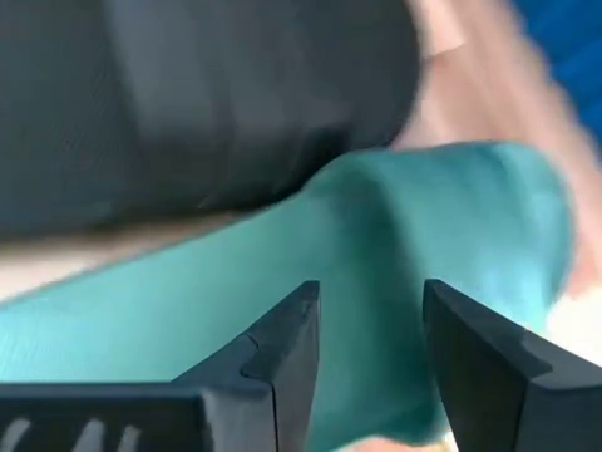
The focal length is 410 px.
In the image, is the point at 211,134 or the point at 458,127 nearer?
the point at 211,134

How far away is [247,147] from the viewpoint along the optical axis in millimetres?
151

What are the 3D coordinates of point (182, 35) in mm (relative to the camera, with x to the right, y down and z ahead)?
(-42, -68, 149)

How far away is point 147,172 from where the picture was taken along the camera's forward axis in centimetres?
13.7

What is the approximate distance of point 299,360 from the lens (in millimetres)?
74

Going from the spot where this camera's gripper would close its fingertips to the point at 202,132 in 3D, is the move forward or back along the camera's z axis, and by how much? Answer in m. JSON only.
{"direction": "forward", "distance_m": 0.037}

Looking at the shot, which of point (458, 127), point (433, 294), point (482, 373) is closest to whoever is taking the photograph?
point (482, 373)

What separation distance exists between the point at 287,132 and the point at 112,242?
0.251 ft

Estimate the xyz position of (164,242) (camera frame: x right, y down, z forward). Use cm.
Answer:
(-5.1, 0.6, 16.0)

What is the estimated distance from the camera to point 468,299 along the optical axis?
88mm

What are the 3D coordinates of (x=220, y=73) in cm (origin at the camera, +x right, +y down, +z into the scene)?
(-2.9, -5.5, 15.0)

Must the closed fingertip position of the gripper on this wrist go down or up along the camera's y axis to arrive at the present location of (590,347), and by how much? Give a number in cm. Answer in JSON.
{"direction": "down", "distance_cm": 4.8}

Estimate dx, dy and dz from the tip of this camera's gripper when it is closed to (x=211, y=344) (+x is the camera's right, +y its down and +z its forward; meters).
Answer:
(-0.048, 0.018, 0.022)

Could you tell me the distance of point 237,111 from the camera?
5.88 inches

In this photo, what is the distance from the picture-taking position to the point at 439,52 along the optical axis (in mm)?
223

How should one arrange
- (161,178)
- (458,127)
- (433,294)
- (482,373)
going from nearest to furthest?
(482,373), (433,294), (161,178), (458,127)

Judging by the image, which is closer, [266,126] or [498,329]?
[498,329]

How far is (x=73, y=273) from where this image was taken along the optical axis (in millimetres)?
152

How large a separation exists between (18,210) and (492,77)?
23.5cm

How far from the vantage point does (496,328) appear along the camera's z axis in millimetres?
73

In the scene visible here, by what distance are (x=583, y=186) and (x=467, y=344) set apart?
213mm

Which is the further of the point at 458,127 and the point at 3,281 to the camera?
the point at 458,127

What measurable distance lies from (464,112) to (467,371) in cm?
17.9

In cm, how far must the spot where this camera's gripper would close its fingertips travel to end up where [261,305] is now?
4.4

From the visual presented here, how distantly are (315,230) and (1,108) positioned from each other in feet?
0.335

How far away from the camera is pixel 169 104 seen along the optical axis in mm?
143

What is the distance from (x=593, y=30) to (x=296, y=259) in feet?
0.679
